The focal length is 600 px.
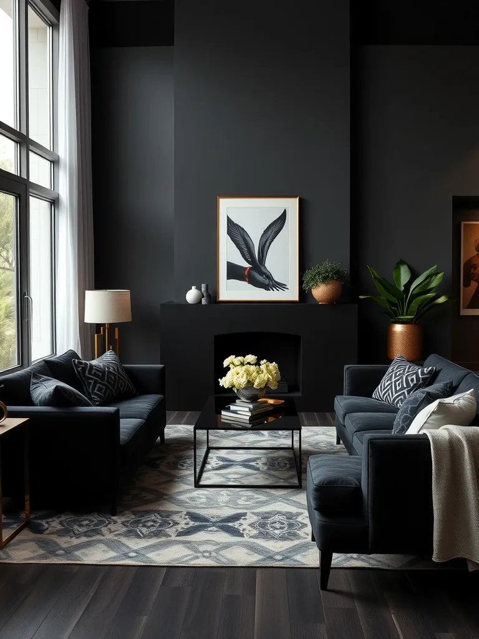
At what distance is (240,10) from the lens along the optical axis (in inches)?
248

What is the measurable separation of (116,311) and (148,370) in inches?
42.7

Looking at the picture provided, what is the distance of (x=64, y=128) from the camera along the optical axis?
6.02m

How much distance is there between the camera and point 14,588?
2623mm

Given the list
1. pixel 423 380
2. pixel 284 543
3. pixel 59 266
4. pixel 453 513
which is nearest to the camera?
pixel 453 513

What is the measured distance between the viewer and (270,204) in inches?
251

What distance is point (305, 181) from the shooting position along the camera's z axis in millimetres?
6371

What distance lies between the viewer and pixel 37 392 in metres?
3.62

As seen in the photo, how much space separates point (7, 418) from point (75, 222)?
10.3 feet

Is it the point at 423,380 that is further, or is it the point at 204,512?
the point at 423,380

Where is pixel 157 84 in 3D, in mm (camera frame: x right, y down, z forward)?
(-924, -2646, 6770)

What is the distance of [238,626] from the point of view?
7.63 ft

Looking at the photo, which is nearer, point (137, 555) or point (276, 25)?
point (137, 555)

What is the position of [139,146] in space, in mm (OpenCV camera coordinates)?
(-1135, -1962, 6809)

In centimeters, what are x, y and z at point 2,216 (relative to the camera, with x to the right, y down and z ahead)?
(-196, -86, 498)

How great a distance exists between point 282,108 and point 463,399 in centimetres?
438

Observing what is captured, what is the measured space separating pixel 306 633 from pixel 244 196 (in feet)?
15.8

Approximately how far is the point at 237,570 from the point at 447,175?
5.19m

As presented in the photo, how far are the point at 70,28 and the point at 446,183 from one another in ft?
13.9

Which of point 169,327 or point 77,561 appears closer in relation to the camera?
point 77,561

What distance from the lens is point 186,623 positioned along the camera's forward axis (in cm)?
233

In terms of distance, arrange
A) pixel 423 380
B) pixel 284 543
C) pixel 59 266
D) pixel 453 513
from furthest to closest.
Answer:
pixel 59 266 → pixel 423 380 → pixel 284 543 → pixel 453 513

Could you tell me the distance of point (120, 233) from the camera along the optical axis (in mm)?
6875
